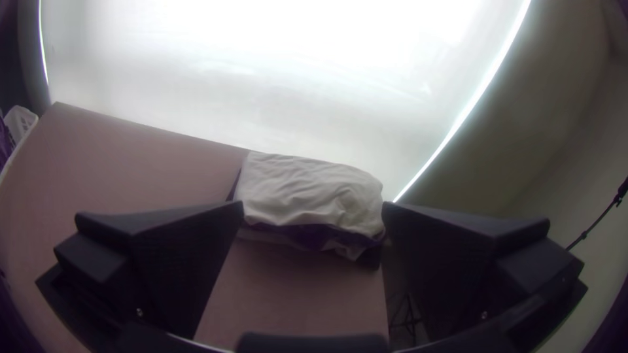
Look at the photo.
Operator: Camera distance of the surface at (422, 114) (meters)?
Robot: 0.649
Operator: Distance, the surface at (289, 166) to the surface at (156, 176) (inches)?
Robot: 12.3
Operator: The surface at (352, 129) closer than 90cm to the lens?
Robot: yes
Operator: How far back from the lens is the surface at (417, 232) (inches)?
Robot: 2.9
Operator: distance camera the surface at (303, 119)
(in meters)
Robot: 0.660
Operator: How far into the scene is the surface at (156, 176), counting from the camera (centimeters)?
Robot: 41.9
